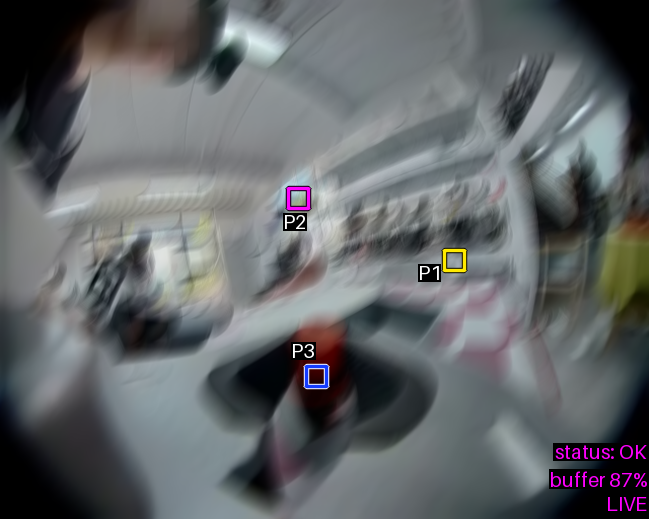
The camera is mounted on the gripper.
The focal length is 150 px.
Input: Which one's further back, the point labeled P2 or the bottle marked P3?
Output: The point labeled P2
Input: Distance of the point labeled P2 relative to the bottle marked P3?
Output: 6.12 m
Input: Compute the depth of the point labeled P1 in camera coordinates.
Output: 1.14 m
